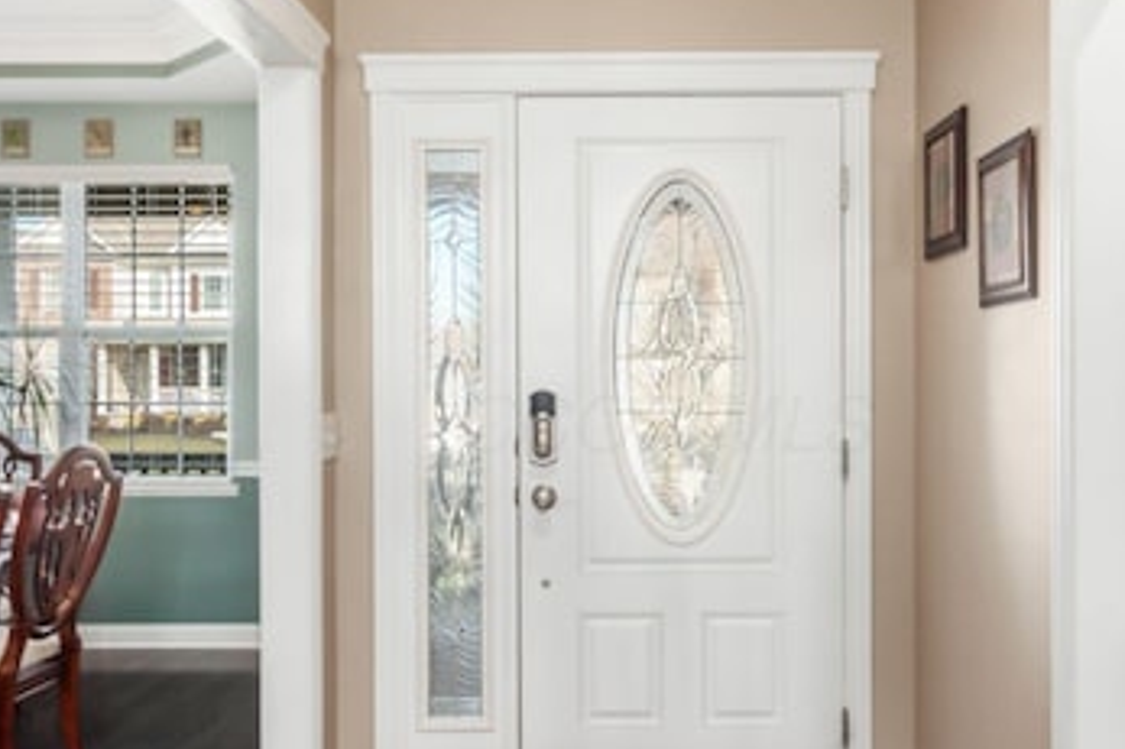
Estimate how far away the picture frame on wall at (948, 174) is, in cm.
317.4
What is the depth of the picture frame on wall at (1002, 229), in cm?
265.2
